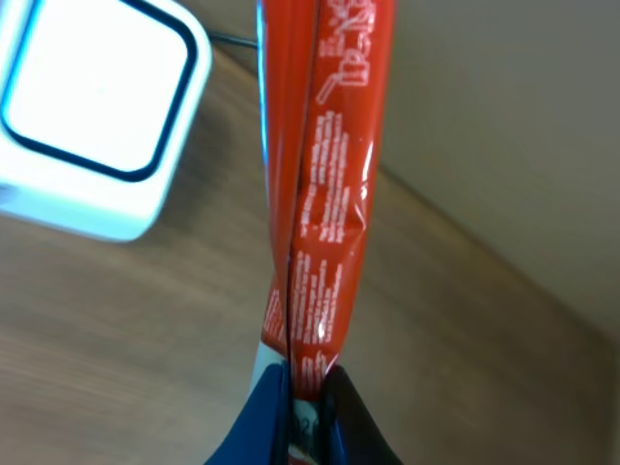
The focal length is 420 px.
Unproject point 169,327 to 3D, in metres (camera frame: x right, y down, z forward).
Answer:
(-0.093, 0.063, 0.276)

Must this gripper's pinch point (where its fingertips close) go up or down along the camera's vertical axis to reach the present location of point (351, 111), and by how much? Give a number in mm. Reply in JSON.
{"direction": "up", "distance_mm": 58}

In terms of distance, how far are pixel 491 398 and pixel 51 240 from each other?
456 mm

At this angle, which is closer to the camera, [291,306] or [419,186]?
[291,306]

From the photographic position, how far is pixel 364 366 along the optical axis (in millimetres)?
367

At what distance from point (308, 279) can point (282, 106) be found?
0.113 feet

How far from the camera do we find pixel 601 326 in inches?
23.70

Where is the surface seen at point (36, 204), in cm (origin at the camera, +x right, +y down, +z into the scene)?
(-13.6, -1.4, 20.7)

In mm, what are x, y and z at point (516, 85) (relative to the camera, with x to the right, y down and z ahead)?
(126, -89, 254)

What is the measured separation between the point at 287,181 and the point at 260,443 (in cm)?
4.6

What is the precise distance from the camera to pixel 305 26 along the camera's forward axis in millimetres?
80

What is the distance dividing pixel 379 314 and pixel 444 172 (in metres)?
0.141

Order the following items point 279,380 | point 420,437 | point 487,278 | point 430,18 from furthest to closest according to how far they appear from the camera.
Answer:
point 487,278
point 420,437
point 430,18
point 279,380

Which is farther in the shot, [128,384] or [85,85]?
[128,384]

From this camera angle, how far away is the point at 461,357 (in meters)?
0.444

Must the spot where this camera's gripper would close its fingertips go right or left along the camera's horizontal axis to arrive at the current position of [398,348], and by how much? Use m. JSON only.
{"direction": "right", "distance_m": 0.084}

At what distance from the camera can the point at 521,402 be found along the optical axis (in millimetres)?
498

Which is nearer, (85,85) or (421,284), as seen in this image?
(85,85)

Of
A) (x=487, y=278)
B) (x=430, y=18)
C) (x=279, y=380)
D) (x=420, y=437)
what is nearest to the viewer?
(x=279, y=380)

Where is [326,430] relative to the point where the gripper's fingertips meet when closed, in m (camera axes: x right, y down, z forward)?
(0.004, 0.005, -0.011)

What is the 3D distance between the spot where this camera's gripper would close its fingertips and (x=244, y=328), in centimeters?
22.0

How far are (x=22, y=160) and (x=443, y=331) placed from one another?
0.387 m

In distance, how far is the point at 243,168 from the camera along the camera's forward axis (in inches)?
12.51

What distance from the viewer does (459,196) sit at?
1.332ft

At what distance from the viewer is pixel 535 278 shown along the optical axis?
0.523m

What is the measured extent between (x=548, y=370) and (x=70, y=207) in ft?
1.889

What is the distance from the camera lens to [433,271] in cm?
43.1
